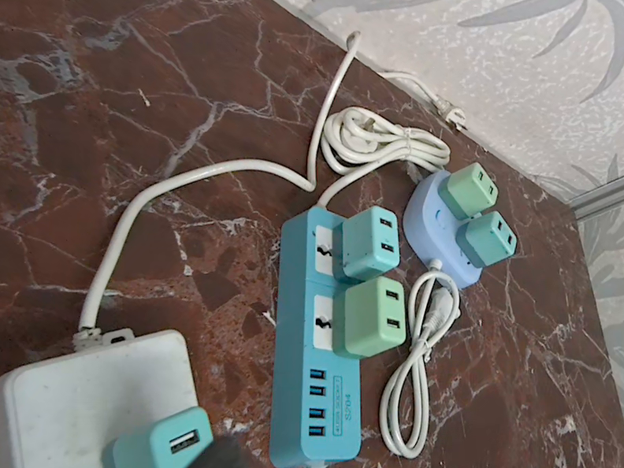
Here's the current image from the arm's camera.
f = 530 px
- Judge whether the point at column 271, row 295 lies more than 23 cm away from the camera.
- yes
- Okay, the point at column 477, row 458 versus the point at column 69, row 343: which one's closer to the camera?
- Looking at the point at column 477, row 458 and the point at column 69, row 343, the camera sits closer to the point at column 69, row 343.
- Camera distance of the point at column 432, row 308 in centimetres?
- The camera sees the point at column 432, row 308 at a depth of 49.6 cm.
